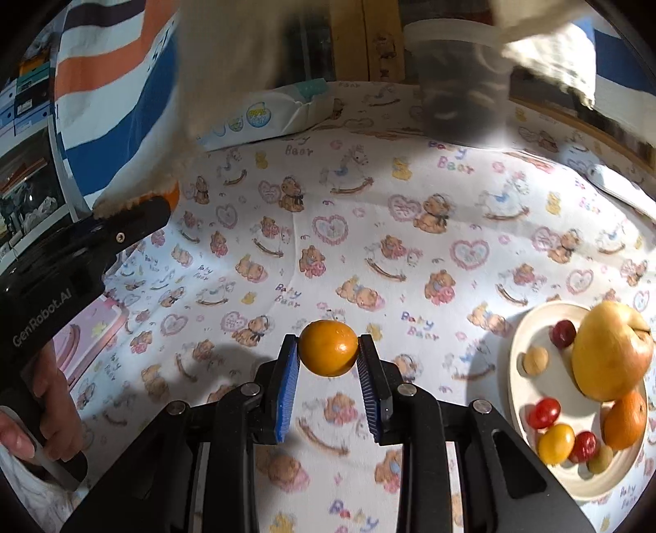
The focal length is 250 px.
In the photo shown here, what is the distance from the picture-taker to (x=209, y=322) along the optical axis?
0.232 m

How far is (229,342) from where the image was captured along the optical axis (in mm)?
211

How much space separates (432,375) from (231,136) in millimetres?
288

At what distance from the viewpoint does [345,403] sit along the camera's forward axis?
0.162m

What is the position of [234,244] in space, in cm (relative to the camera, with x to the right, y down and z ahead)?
(-11.6, -4.0, 29.6)

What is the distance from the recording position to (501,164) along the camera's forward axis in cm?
14.4

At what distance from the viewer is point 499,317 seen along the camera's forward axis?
0.659 feet

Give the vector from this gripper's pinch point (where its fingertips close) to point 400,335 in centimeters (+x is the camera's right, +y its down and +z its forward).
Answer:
(6.1, 1.4, 7.6)

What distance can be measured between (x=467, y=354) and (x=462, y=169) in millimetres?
148

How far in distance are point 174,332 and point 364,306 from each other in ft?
0.647

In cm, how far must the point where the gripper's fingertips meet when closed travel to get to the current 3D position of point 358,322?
9.6

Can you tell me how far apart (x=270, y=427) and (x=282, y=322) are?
16.3 centimetres

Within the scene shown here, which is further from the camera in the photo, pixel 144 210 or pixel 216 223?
pixel 216 223

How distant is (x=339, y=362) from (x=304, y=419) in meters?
0.078

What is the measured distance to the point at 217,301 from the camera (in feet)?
0.846

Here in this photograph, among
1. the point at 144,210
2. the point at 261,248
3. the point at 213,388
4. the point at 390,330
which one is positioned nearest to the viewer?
the point at 144,210

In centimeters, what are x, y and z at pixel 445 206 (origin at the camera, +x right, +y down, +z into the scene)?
(9.5, -5.7, 18.1)

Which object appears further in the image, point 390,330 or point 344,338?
point 390,330

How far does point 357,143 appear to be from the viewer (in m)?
0.184

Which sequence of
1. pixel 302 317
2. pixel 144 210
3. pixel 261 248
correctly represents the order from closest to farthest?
1. pixel 144 210
2. pixel 302 317
3. pixel 261 248

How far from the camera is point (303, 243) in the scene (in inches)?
10.28

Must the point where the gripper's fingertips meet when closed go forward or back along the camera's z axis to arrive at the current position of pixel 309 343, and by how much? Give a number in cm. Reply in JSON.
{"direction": "back", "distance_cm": 1.8}

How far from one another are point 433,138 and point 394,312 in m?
0.158

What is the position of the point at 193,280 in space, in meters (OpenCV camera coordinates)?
(-0.174, 0.005, 0.293)

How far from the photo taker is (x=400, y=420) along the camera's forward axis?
70 mm

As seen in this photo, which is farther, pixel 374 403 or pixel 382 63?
pixel 382 63

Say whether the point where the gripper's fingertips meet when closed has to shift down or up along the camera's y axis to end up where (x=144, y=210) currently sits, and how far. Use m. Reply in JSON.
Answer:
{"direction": "up", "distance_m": 0.072}
